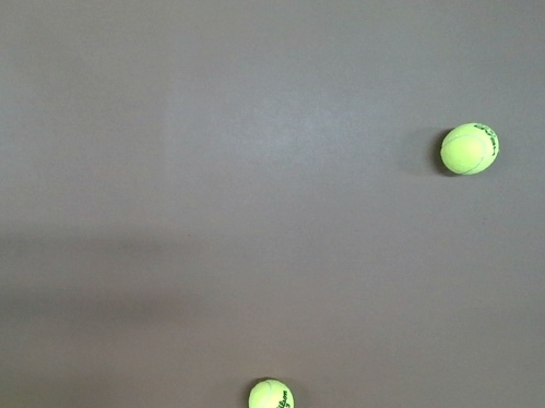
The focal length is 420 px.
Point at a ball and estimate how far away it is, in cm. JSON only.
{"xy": [471, 146], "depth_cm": 54.3}
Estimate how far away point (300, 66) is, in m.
0.57
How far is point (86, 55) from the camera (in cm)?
57.1
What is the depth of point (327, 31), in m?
0.56
